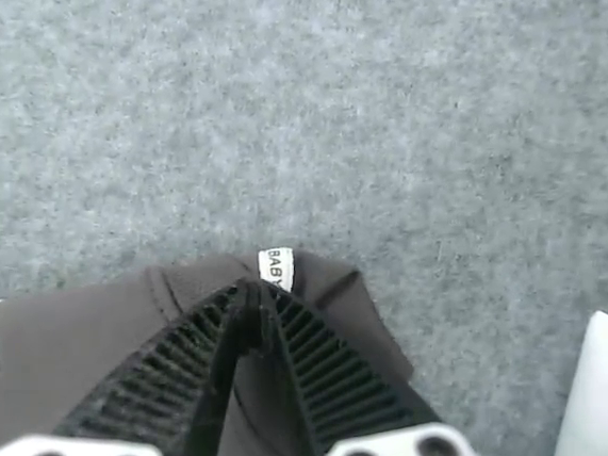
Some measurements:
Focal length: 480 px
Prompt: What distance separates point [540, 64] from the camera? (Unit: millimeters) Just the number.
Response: 160

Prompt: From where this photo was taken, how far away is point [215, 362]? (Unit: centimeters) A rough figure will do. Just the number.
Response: 10

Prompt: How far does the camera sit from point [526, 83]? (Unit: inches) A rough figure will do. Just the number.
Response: 6

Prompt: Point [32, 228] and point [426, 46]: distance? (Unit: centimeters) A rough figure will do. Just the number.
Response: 14

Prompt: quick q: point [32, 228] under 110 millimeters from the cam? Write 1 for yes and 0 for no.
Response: 0

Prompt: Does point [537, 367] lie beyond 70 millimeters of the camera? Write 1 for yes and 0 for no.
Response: 1

